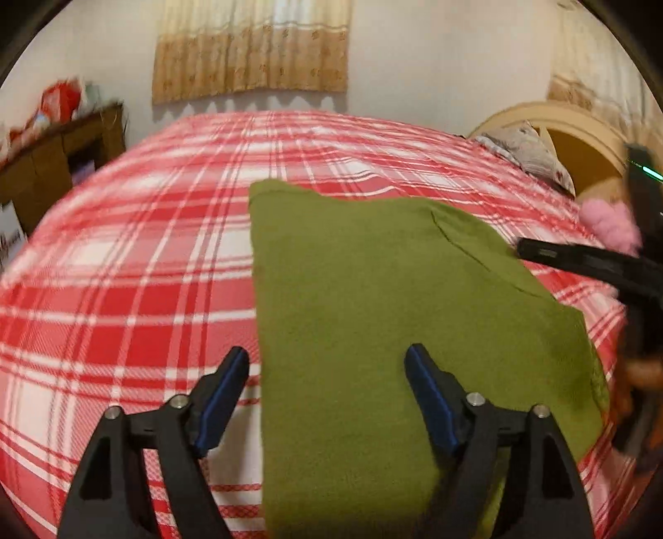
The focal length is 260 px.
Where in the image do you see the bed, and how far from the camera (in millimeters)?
(144, 257), 186 millimeters

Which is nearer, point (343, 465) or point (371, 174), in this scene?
point (343, 465)

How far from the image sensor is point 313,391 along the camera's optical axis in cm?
10.3

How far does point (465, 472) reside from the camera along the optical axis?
0.041 m

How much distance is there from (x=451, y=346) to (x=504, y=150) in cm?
134.0

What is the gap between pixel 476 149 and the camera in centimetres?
91.2

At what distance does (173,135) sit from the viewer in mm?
575

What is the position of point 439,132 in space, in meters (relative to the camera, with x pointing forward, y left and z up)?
(1.094, -0.627, 0.821)

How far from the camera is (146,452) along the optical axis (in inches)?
3.22

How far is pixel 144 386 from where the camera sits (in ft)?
0.361

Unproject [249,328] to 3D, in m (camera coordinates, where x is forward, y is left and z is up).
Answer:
(0.151, 0.046, -0.028)

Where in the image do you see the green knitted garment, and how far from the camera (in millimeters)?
[373,315], 133 millimeters

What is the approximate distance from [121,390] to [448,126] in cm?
242.2

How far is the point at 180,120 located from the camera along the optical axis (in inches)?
31.85

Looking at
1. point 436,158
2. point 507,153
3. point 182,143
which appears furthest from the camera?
point 507,153

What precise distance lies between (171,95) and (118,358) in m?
2.079

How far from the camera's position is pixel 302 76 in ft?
4.541

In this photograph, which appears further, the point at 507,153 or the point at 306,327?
the point at 507,153

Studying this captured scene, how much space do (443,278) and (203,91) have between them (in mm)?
2037
